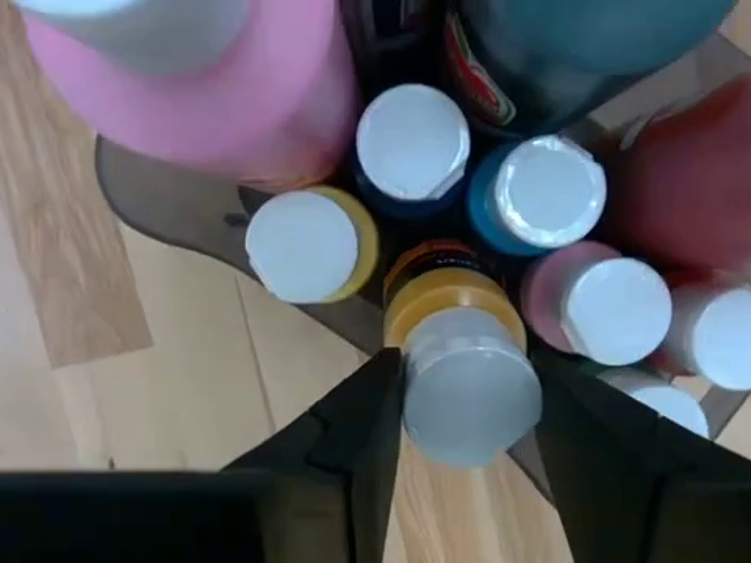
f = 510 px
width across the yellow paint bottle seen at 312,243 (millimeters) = 33
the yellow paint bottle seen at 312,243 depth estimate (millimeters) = 121
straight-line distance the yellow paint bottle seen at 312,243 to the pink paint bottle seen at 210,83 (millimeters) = 48
